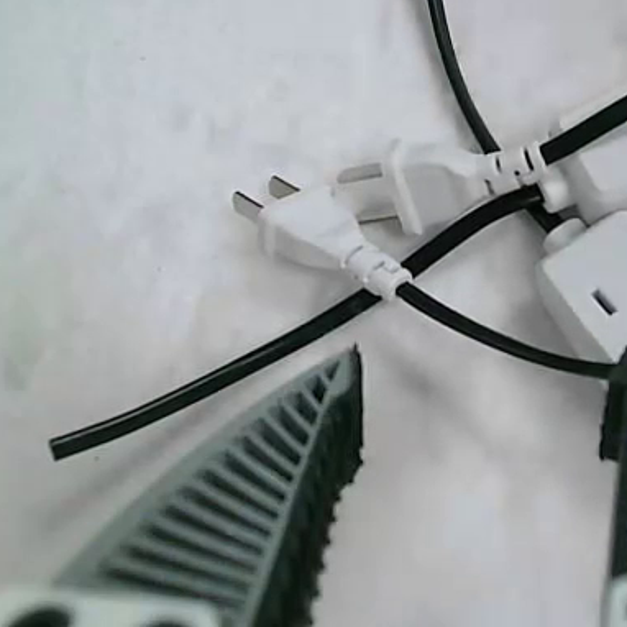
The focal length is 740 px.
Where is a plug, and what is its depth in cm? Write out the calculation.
Pixel: (306, 228)
Edge pixels: (312, 266), (336, 200)
Size in the image = √((336 − 312)² + (266 − 200)²) = 70 px
Physical size ≈ 1.6 cm
Depth = focal length × physical size / size in the image = 740 × 1.6 / 70 = 16.9 cm
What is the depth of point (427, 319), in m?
0.170
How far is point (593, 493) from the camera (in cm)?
15.1
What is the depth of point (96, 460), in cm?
17.1
